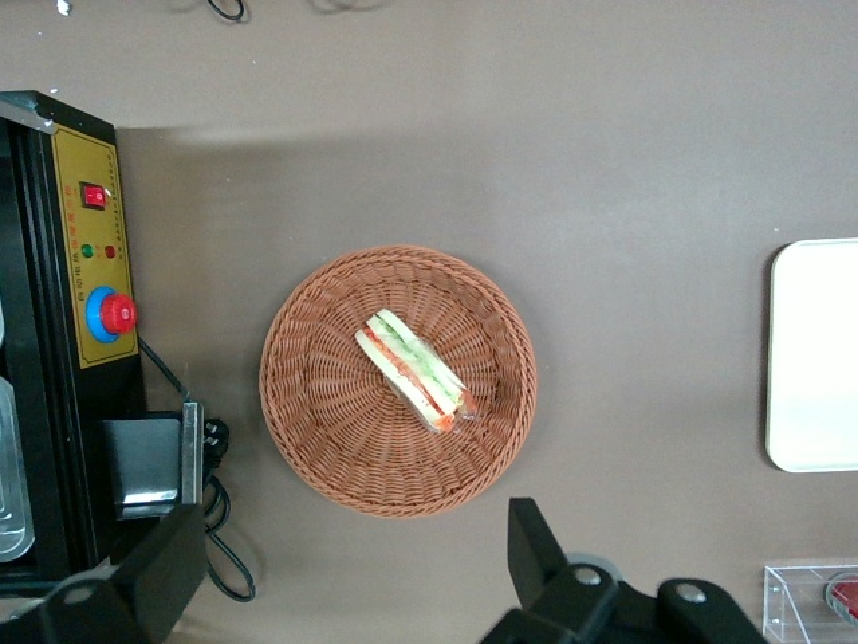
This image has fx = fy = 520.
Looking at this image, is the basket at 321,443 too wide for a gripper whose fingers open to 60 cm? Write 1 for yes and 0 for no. 0
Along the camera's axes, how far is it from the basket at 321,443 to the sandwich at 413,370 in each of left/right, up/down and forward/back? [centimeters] 10.9 cm right, 9.0 cm up and 9.0 cm back
